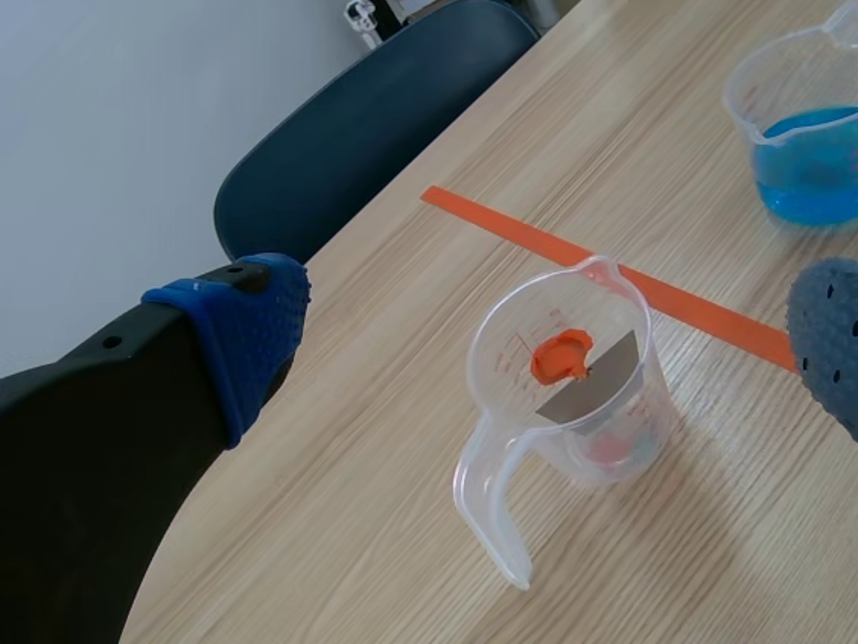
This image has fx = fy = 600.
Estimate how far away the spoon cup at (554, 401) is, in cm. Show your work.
Actual size ~ 12.3 cm
Edges: (455, 501), (648, 308)
Size in pixels = sqrt((648 - 455)**2 + (501 - 308)**2) = 273 px
Depth = focal length * actual size / size in pixels = 600 * 12.3 / 273 = 27.0 cm
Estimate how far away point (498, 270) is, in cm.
46.5
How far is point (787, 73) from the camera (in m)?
0.363
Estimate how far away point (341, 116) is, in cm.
67.3
